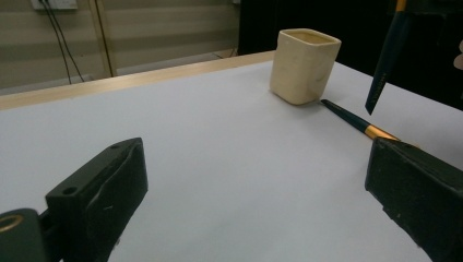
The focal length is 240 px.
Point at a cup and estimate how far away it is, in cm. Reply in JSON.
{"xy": [307, 49], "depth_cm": 35.4}
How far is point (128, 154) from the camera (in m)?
0.080
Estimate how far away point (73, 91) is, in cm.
42.8
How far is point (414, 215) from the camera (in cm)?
7.1
